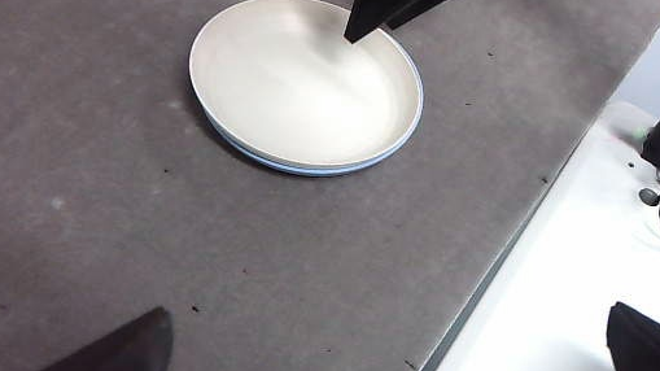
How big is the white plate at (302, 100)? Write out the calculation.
True size ≈ 20.5 cm
Edge pixels: (203, 28), (404, 143)
Size in the image = √((404 − 203)² + (143 − 28)²) = 232 px
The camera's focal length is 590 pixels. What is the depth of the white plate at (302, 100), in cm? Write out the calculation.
Distance = focal length × true size ÷ size in the image = 590 × 20.5 ÷ 232 = 52.1 cm
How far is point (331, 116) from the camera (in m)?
0.531
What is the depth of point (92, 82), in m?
0.513
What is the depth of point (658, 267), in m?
0.511
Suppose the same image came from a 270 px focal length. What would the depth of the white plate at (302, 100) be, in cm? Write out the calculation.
Distance = focal length × true size ÷ size in the image = 270 × 20.5 ÷ 232 = 23.9 cm
